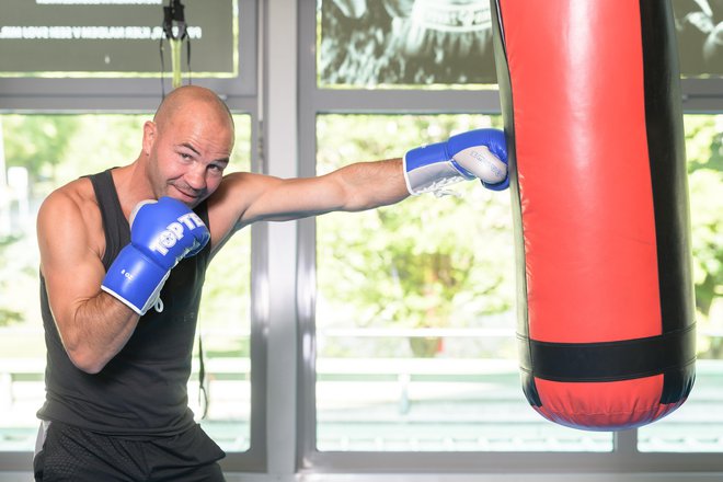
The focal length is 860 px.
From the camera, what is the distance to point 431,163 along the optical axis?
2266 mm

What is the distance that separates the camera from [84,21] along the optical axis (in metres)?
3.36

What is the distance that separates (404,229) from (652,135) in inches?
70.5

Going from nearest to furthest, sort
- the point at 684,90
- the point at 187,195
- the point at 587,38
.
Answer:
the point at 587,38, the point at 187,195, the point at 684,90

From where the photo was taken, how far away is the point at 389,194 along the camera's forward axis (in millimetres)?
2393

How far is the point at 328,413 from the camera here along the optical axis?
3482 mm

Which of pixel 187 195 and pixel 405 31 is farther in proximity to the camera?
pixel 405 31

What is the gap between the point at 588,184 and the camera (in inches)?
67.4

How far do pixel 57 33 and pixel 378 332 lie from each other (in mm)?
1725

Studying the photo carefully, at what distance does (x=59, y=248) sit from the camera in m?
1.96

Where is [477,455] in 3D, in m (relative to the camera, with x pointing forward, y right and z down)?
(3.44, 0.46, 0.86)

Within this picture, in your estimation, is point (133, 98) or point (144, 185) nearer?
point (144, 185)

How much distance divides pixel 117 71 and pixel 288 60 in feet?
2.22

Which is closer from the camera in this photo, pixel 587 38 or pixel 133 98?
pixel 587 38

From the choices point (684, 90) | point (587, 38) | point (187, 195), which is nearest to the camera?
point (587, 38)

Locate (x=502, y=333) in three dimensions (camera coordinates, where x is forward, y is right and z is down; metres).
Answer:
(3.46, 0.57, 0.37)

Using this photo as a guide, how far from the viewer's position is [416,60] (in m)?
3.37

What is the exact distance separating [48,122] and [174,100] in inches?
60.3

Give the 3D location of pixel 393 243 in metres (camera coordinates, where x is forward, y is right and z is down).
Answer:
(3.47, 0.13, 0.01)

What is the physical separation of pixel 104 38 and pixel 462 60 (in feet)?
4.60

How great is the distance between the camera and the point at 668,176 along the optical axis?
177 centimetres

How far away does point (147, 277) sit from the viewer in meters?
1.80

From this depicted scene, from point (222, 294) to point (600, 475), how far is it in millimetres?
1656
